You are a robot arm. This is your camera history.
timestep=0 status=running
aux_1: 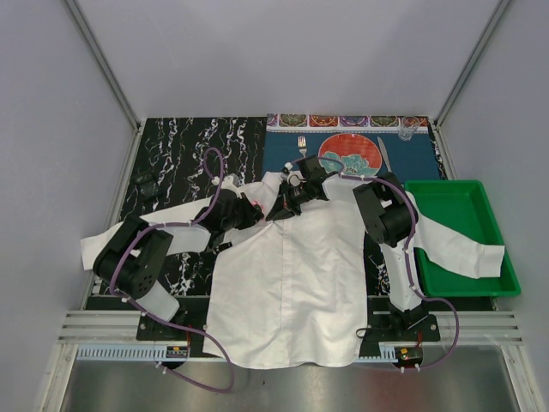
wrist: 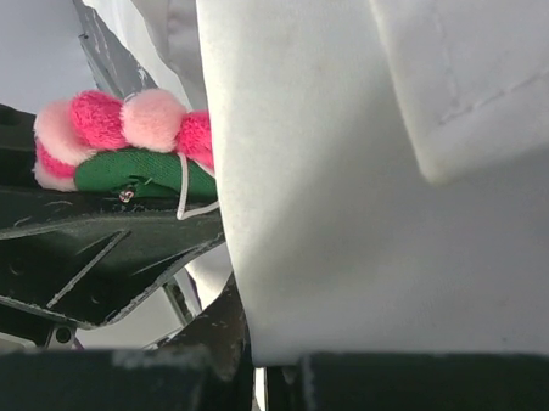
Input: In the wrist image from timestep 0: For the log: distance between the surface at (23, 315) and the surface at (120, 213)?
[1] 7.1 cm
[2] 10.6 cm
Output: [1]
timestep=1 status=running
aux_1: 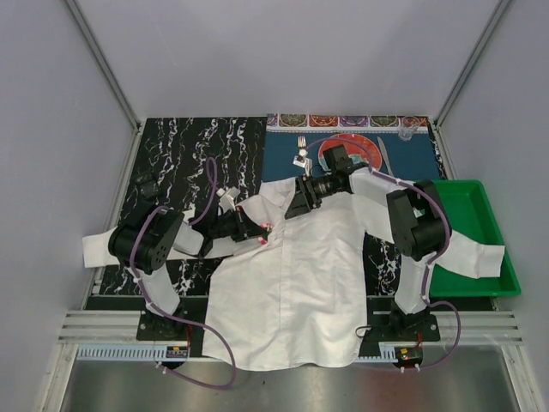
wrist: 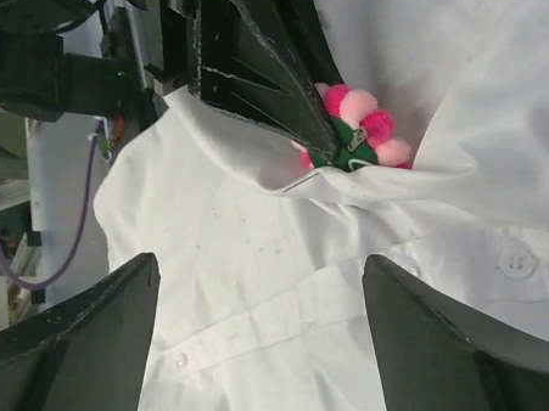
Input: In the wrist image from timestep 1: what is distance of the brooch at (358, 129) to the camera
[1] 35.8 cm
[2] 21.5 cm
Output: [2]
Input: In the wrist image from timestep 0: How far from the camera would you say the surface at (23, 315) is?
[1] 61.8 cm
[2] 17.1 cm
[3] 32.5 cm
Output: [2]
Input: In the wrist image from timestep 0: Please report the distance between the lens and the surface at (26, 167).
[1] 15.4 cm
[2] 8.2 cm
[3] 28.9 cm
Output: [1]
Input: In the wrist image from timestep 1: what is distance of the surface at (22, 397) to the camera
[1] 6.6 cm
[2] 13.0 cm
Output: [1]
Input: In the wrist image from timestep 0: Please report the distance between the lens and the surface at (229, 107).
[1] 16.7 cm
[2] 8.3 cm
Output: [2]
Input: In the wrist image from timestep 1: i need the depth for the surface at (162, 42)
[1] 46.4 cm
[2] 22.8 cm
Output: [2]
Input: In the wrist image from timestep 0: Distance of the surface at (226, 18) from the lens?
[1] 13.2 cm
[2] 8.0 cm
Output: [2]
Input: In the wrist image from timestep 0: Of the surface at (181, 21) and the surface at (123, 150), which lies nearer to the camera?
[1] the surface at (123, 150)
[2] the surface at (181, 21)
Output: [1]
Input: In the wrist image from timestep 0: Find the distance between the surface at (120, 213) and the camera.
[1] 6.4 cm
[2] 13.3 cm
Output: [2]
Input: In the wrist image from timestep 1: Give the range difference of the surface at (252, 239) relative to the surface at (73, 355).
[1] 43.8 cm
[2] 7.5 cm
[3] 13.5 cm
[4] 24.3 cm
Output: [4]
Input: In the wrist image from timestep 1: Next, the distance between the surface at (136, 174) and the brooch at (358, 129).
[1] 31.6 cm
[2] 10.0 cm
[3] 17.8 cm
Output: [1]
